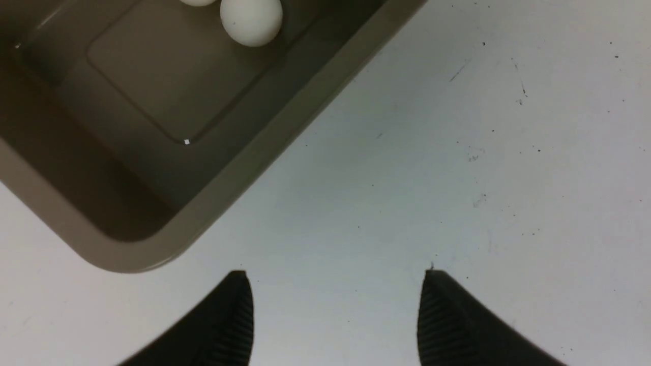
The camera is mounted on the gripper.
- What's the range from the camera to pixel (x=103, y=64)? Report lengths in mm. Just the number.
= 310
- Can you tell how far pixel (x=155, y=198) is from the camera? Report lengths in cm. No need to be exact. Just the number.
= 29
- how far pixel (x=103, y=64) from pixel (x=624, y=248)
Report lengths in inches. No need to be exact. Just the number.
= 15
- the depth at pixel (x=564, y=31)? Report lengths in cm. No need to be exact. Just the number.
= 34
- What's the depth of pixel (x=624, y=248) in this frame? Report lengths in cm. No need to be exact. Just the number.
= 31
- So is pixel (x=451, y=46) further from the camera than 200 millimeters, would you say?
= yes
